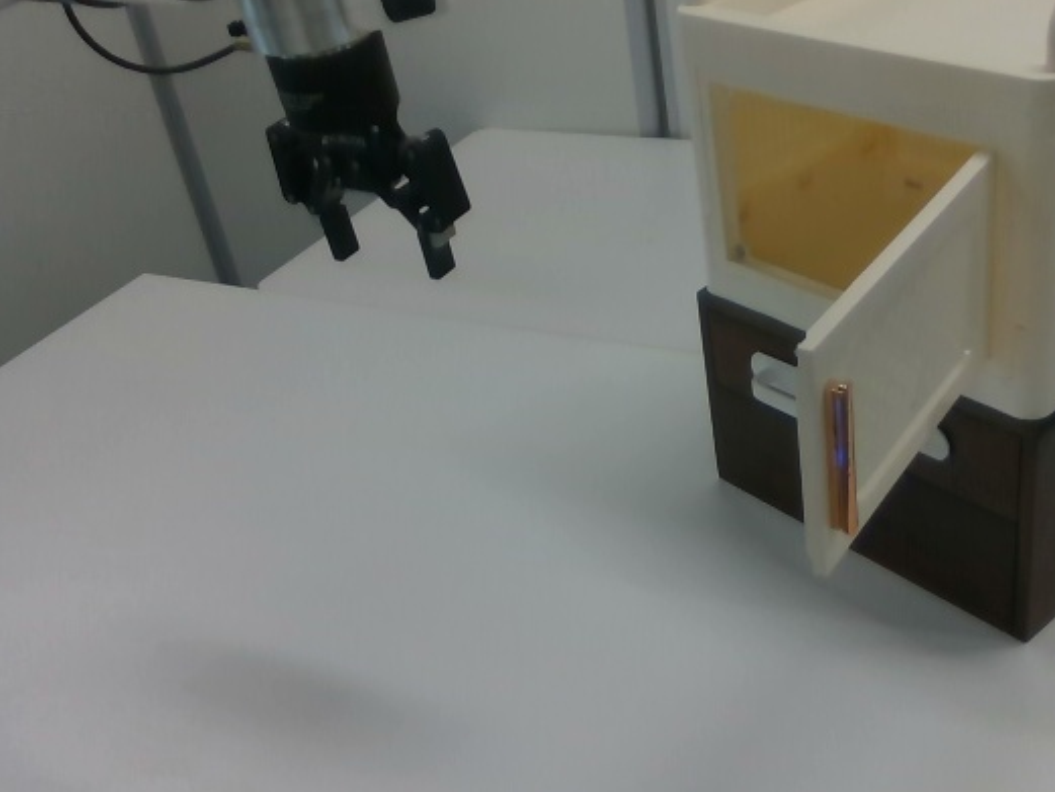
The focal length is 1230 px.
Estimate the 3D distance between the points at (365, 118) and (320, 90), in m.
0.033
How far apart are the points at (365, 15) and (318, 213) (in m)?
0.172
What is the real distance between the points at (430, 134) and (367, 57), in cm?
6.1
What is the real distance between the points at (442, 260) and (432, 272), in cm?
1.3
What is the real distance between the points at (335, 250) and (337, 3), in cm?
20.3
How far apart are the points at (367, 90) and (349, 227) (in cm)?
14.3
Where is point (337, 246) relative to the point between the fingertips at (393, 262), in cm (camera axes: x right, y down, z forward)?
-4.3, -1.3, 0.9
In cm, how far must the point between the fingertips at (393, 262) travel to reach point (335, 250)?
4.7
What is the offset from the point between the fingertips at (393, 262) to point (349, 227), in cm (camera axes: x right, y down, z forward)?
-3.6, -2.7, 1.6
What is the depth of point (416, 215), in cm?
82.2
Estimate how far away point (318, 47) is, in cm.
74.9
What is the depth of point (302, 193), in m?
0.880
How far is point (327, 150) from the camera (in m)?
0.829
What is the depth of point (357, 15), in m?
0.748
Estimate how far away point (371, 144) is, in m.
0.807
